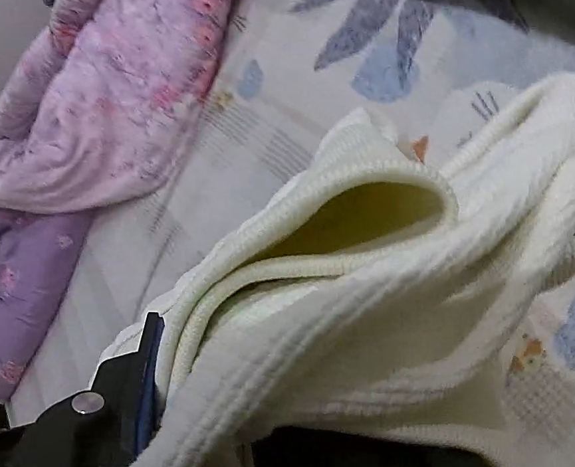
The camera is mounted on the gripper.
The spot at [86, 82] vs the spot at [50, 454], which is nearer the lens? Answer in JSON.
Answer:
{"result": "spot at [50, 454]"}
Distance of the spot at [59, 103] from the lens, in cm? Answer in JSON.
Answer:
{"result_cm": 75.3}
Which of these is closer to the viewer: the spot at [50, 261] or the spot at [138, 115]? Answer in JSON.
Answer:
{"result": "spot at [138, 115]"}
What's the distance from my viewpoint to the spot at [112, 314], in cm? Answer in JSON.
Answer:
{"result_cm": 72.6}
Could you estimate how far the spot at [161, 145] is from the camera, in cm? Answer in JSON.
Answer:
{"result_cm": 67.5}
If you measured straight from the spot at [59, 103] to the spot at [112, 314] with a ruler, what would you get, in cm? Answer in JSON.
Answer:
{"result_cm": 46.5}
